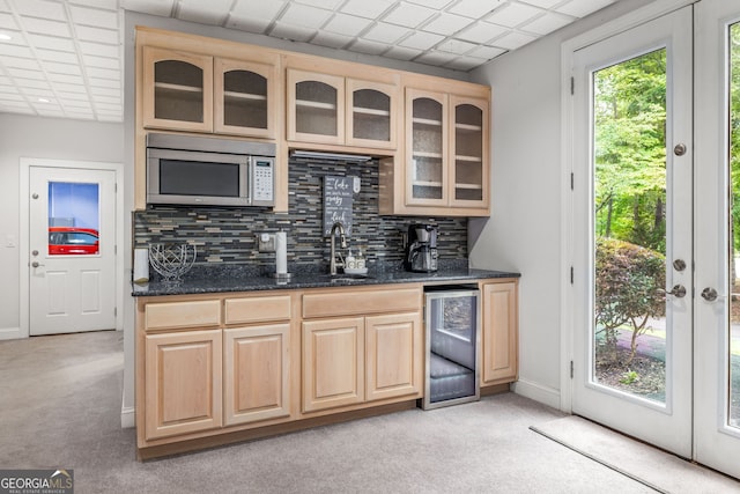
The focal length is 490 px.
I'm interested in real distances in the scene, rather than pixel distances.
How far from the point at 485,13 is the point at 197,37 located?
1749 mm

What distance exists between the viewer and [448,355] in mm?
3363

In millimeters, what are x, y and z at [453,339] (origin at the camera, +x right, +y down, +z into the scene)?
(579, 639, 3387)

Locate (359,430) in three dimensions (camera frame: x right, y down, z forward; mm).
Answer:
(-66, 1105, 2949)

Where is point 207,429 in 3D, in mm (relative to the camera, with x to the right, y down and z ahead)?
(-876, 985, 2646)

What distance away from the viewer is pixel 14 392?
12.0ft

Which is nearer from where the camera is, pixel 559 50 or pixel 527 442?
pixel 527 442

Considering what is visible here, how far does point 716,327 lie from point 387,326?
175 cm

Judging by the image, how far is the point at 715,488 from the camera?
7.33ft

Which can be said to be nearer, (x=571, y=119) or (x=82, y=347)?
(x=571, y=119)

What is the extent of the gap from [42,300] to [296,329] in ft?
14.3

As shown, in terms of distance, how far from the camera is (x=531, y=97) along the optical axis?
350 centimetres

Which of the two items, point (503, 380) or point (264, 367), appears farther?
point (503, 380)

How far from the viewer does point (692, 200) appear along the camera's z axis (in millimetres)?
2506

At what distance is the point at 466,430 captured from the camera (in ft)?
9.65

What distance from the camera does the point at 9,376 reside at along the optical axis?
13.3 feet

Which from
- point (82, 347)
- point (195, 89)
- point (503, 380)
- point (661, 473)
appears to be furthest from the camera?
point (82, 347)

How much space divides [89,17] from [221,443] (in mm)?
2727

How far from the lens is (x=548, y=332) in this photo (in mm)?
3389

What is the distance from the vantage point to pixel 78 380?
3969 mm

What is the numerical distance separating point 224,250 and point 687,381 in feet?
9.17

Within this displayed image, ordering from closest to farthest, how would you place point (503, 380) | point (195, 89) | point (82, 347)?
point (195, 89) < point (503, 380) < point (82, 347)

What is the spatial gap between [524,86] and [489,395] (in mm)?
2266
